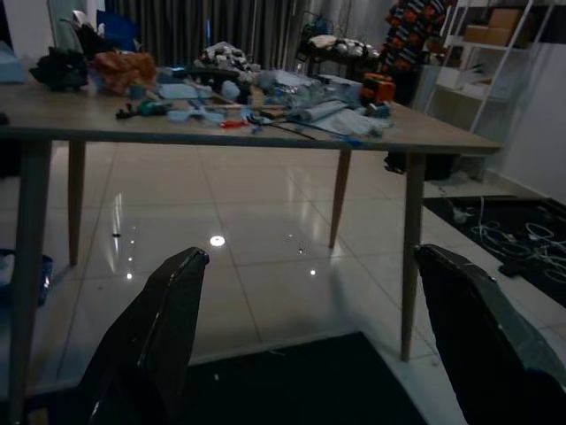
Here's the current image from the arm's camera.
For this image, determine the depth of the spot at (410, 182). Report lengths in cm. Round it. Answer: The spot at (410, 182) sits about 91cm away.
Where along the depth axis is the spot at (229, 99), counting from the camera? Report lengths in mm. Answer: 835mm.
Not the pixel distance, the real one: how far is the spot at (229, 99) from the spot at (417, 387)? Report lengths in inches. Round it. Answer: It comes to 36in.
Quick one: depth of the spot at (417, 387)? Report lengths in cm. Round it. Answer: Its depth is about 100cm.
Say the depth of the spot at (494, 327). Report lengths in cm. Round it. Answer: About 7cm from the camera.
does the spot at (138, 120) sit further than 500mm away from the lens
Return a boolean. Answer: true
